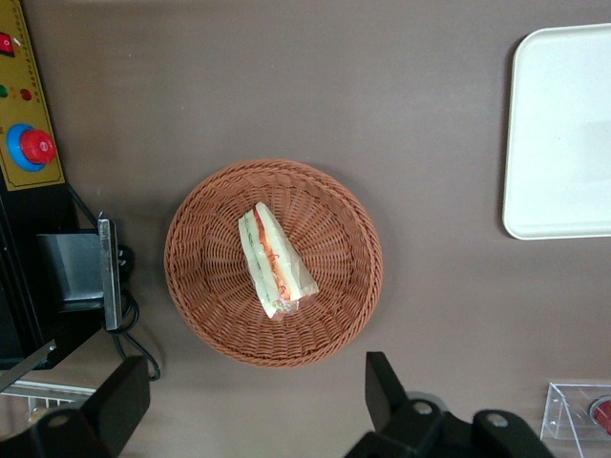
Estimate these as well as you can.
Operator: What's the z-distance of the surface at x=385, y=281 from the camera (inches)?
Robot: Estimated at 21.4 in.
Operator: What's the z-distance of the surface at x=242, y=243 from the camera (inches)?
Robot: Estimated at 19.0 in.
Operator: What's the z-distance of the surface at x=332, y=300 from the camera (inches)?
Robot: Estimated at 21.4 in.
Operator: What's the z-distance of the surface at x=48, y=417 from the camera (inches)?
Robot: Estimated at 3.9 in.
